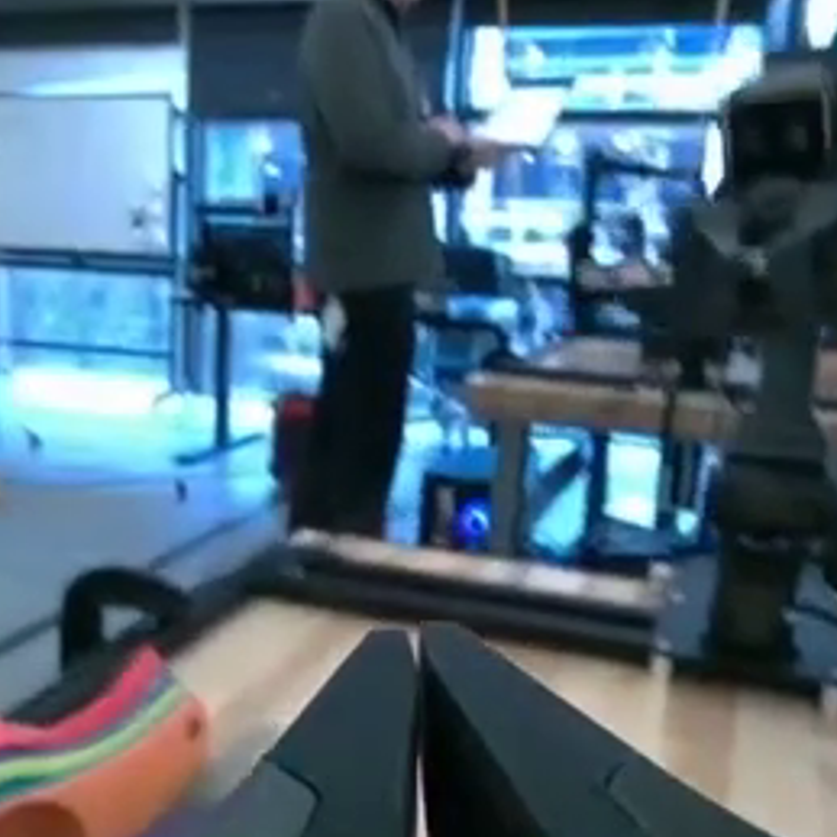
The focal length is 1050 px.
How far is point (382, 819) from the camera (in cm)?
6.5
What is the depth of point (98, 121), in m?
5.29
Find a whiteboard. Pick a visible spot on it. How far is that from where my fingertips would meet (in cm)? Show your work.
Where the fingertips would meet: at (410, 671), depth ≈ 11.0 cm
Whiteboard: at (79, 143), depth ≈ 534.0 cm
Forward = object depth - fingertip depth = 534.0 - 11.0 = 523.0 cm
Right of the fingertips ≈ -120.8 cm
Down from the fingertips ≈ -178.1 cm
Distance = √(forward² + right² + down²) = √(523.0² + (-120.8)² + (-178.1)²) = 565.5 cm
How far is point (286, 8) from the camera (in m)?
5.04
